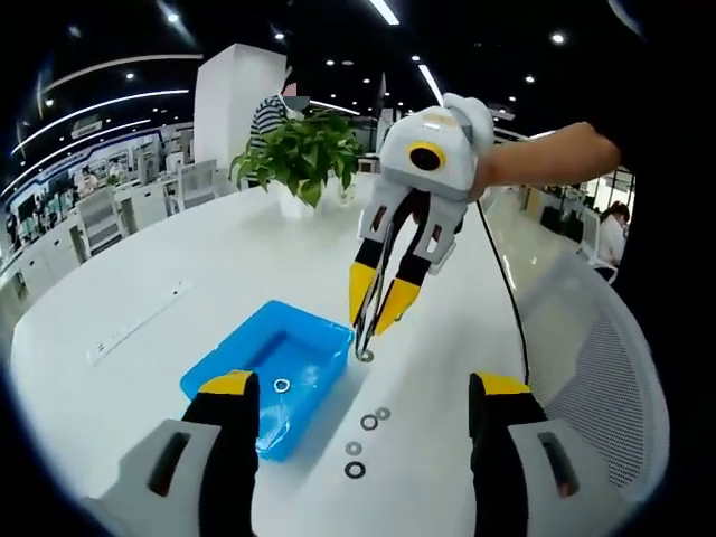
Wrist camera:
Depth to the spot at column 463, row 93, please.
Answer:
about 3761 mm
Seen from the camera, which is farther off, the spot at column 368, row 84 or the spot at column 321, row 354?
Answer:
the spot at column 368, row 84
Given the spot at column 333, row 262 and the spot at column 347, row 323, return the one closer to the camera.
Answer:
the spot at column 347, row 323
